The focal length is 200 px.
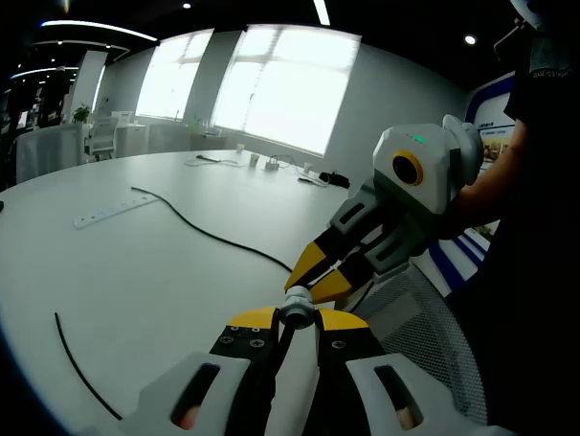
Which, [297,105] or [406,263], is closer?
[406,263]

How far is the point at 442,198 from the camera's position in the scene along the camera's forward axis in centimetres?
11.7

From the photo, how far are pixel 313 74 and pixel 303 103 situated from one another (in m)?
0.432

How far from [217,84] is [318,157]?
197.5cm

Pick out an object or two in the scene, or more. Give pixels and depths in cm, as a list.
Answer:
- gland (295, 309): 10.4 cm

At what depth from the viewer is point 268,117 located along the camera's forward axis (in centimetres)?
247.6

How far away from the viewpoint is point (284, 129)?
2.465 meters

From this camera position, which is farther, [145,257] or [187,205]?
[187,205]

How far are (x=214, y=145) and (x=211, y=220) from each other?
2431 mm

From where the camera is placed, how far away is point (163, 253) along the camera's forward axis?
354 millimetres

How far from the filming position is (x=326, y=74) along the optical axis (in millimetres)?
2058

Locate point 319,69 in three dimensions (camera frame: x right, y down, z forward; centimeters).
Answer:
(35.7, -190.1, 206.6)

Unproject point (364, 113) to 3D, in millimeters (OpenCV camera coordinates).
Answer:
(869, -1237, 2053)

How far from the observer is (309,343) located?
0.276m

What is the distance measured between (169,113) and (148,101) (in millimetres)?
912

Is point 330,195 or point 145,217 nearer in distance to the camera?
point 145,217

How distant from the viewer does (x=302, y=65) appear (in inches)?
82.68

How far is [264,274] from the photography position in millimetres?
409
